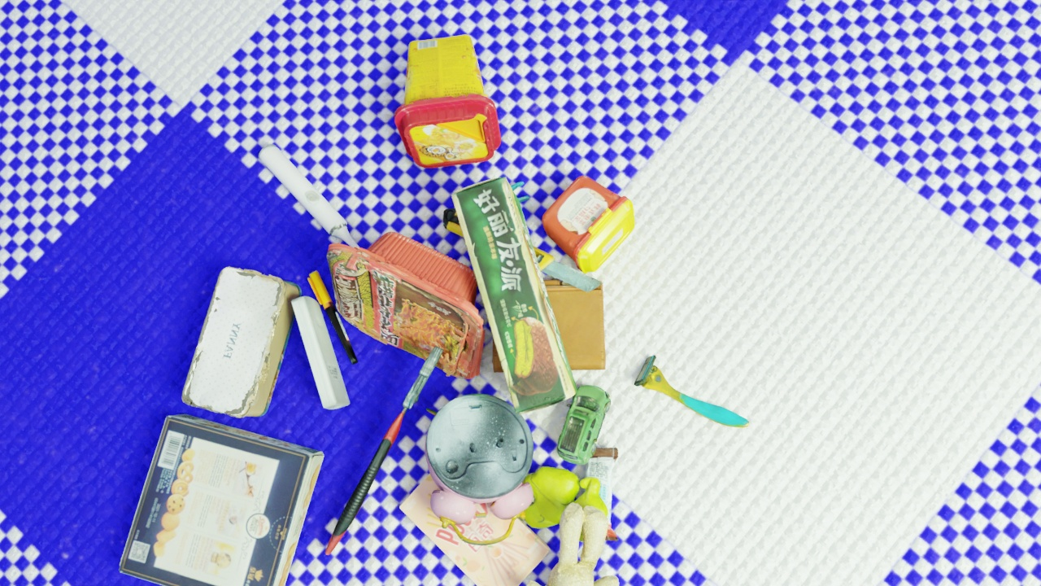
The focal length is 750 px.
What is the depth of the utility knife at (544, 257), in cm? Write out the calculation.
Edge pixels: (443, 215), (599, 288)
Real size across the line of sight: about 20.2 cm
Apparent size = sqrt((599 - 443)^2 + (288 - 215)^2) = 172 px
Distance = focal length * real size / apparent size = 750 * 20.2 / 172 = 88.1 cm
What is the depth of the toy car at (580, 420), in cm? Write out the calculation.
Edge pixels: (596, 386), (570, 462)
Real size across the line of sight: about 9.1 cm
Apparent size = sqrt((596 - 570)^2 + (462 - 386)^2) = 80 px
Distance = focal length * real size / apparent size = 750 * 9.1 / 80 = 85.3 cm
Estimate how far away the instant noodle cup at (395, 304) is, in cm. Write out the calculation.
Edge pixels: (326, 257), (484, 333)
Real size across the line of sight: about 19.5 cm
Apparent size = sqrt((484 - 326)^2 + (333 - 257)^2) = 175 px
Distance = focal length * real size / apparent size = 750 * 19.5 / 175 = 83.6 cm
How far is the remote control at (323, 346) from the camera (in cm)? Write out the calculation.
Edge pixels: (303, 296), (337, 409)
Real size across the line of sight: about 13.8 cm
Apparent size = sqrt((337 - 303)^2 + (409 - 296)^2) = 118 px
Distance = focal length * real size / apparent size = 750 * 13.8 / 118 = 87.7 cm
